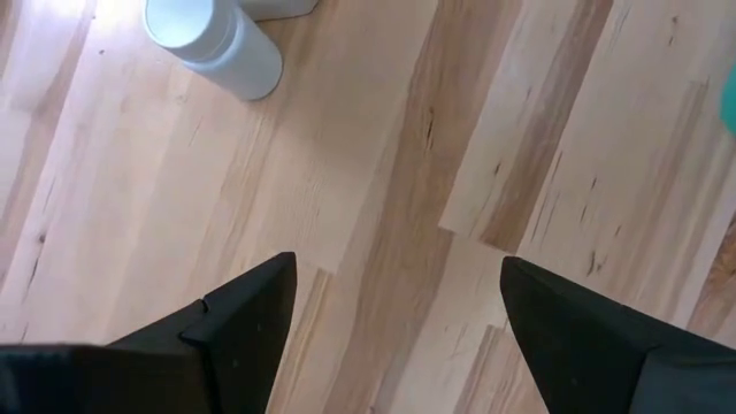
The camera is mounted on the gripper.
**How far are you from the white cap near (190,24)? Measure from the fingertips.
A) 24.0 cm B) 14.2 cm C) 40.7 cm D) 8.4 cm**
B) 14.2 cm

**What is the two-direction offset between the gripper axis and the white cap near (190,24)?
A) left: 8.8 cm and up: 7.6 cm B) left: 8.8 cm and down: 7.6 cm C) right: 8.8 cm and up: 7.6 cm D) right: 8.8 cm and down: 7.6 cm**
A) left: 8.8 cm and up: 7.6 cm

